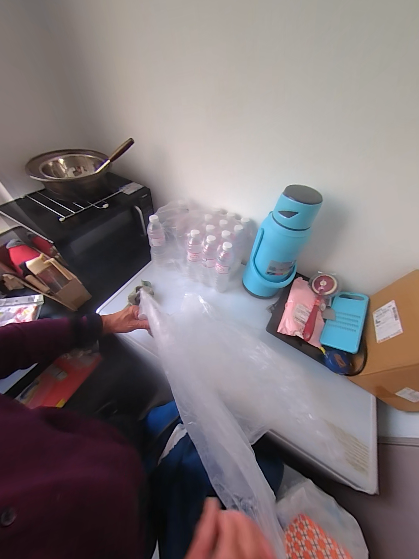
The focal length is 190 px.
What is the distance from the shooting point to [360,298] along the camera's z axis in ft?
2.300

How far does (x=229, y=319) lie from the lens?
2.148 ft

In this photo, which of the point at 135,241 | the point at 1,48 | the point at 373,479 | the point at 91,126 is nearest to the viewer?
the point at 373,479

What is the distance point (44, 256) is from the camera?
2.371 ft

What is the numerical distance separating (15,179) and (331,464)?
4.715 ft

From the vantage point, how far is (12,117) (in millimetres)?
748

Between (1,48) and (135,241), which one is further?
(135,241)

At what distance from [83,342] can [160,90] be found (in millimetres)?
579

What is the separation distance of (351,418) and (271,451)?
9.97 inches

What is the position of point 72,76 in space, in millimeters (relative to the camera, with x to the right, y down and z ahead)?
(-429, -635, 595)

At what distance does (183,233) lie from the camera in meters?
0.685

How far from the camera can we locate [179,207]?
73.8 centimetres

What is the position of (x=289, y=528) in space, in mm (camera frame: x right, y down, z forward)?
(186, 578, 442)

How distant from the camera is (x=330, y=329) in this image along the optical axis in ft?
2.094

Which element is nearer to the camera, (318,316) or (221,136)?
(221,136)

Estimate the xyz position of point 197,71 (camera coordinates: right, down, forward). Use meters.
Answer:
(-0.016, -0.288, 0.263)

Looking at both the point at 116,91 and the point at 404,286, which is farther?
the point at 404,286

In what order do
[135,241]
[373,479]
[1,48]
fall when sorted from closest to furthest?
[373,479], [1,48], [135,241]

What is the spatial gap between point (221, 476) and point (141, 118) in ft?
2.909

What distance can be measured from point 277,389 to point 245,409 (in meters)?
0.102

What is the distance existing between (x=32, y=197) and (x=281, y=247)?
98.9cm

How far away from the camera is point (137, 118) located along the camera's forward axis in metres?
0.542

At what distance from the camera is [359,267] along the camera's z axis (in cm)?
72.3
